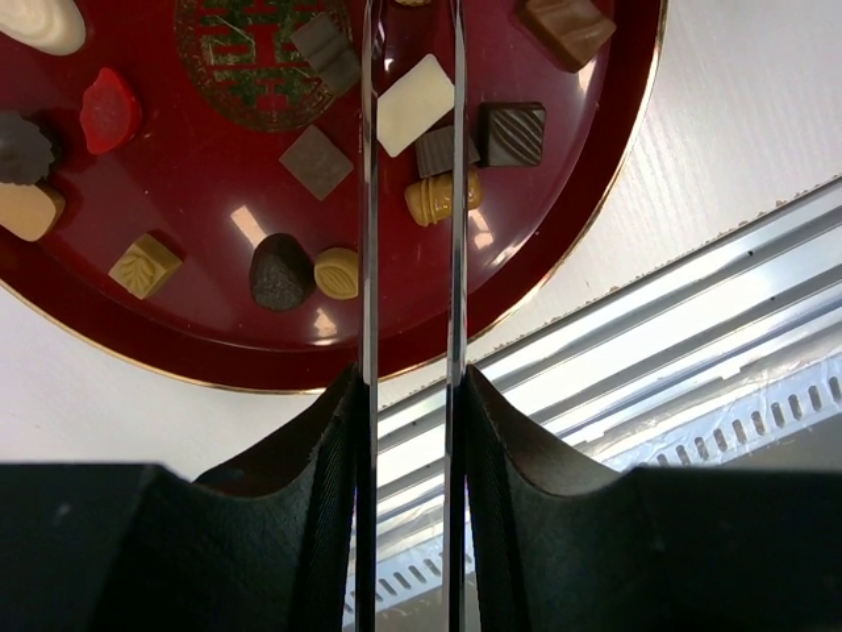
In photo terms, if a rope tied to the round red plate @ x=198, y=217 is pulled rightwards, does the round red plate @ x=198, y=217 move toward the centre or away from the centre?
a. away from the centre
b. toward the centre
b
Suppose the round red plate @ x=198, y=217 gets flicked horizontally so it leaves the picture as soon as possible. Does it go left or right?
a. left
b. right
a
